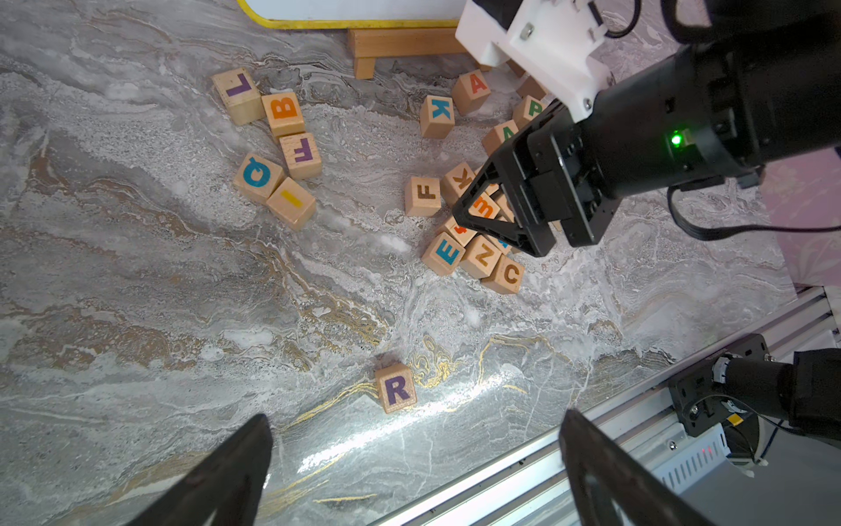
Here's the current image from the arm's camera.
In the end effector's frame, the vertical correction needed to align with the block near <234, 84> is 9.9 centimeters up.
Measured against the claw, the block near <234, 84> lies left.
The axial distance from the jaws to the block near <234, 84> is 23.0 centimeters.
